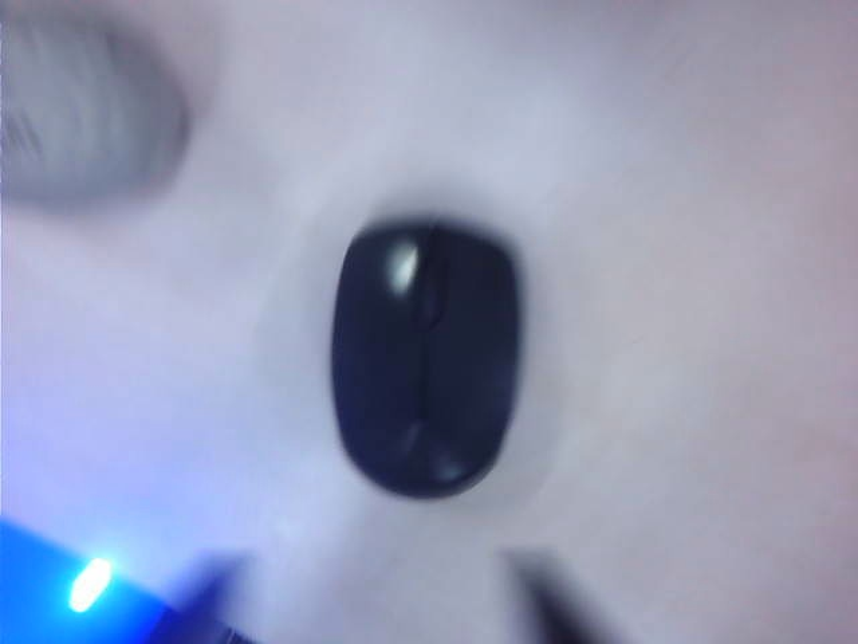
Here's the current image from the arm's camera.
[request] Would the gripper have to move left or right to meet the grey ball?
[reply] left
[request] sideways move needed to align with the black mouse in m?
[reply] 0.003 m to the right
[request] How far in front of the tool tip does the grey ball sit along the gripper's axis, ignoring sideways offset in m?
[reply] 0.111 m
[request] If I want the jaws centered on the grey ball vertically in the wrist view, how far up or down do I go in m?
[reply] 0.043 m up
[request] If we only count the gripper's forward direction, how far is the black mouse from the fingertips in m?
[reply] 0.109 m
